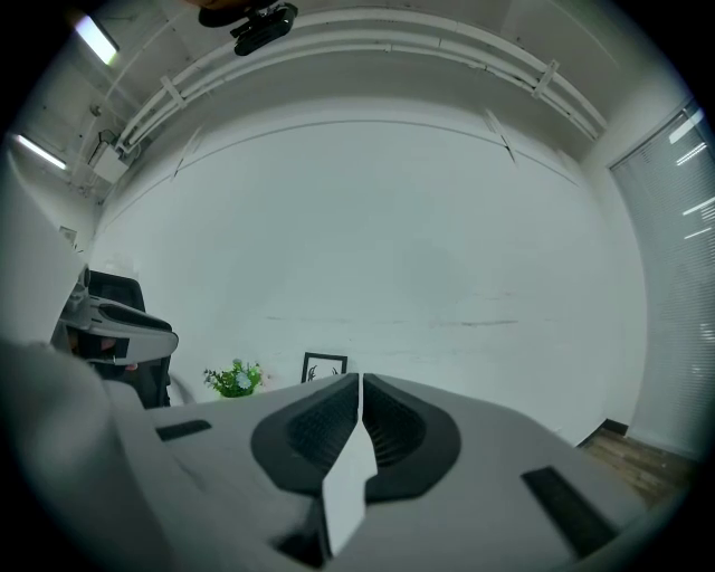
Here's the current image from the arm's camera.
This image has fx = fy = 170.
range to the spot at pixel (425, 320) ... 57 centimetres
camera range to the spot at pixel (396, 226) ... 63 centimetres
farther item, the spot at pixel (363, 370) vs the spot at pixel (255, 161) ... The spot at pixel (255, 161)
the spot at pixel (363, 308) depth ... 59 centimetres
